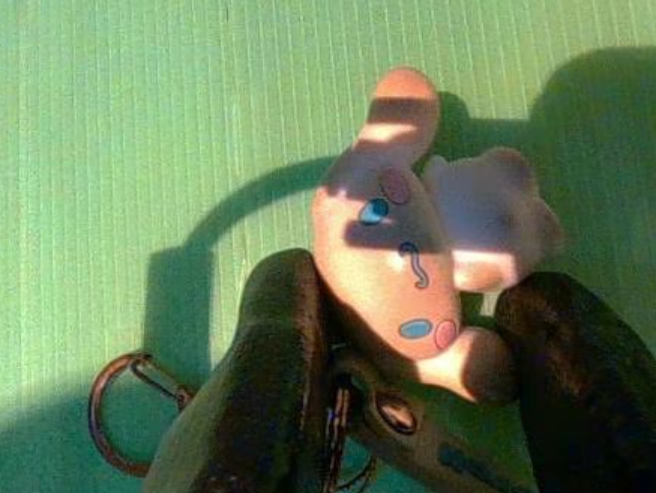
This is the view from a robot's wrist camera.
**Estimate the true distance between the point at (224, 148) and the point at (216, 402). Reply in plain English.**
Looks like 7.8 cm.

**does the point at (216, 402) sit closer to the lens than the point at (343, 283) does
Yes or no?**
Yes

**How far away from the viewer does the point at (376, 433) sit? Reply in plain English.**
Roughly 8.9 cm.

